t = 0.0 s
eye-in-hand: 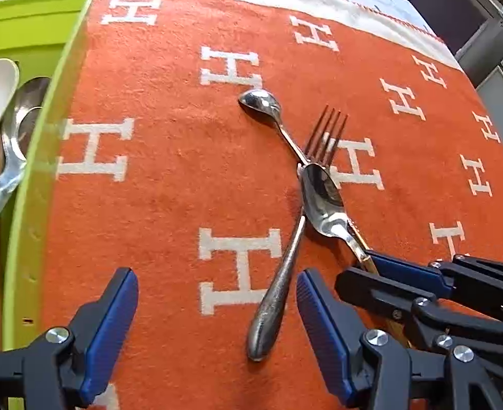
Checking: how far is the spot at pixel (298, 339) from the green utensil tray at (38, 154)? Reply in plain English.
My estimate is 155 mm.
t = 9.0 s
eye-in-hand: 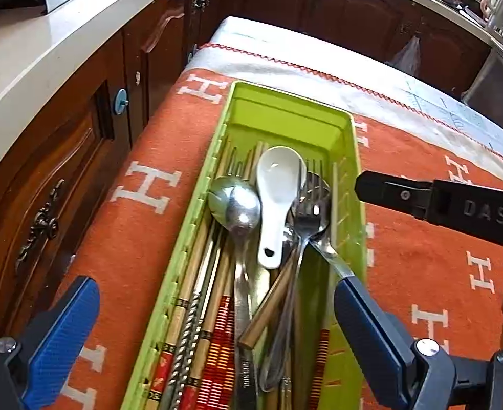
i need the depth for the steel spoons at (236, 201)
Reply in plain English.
Depth: 228 mm.
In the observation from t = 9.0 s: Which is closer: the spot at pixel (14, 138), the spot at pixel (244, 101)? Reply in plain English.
The spot at pixel (14, 138), it seems.
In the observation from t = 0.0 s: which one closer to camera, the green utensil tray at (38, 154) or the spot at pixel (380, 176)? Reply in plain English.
The green utensil tray at (38, 154) is closer.
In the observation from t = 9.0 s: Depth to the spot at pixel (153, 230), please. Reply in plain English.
It's roughly 218 mm from the lens.
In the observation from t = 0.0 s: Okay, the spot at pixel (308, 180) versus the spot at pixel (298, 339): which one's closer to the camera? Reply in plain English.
The spot at pixel (298, 339) is nearer the lens.
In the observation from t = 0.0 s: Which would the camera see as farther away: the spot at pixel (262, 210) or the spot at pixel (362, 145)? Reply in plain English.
The spot at pixel (362, 145) is more distant.
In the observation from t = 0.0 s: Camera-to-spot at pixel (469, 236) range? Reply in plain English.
Depth: 227 mm.
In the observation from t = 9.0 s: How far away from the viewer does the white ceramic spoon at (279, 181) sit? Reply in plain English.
The camera is 245 mm from the white ceramic spoon at (279, 181).
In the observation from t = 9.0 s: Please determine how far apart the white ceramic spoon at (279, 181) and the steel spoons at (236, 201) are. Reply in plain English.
Best guess: 40 mm.
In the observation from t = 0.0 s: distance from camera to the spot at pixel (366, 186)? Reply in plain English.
210 mm from the camera.
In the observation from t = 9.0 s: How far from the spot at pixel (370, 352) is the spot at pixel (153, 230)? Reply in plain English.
Close to 174 mm.
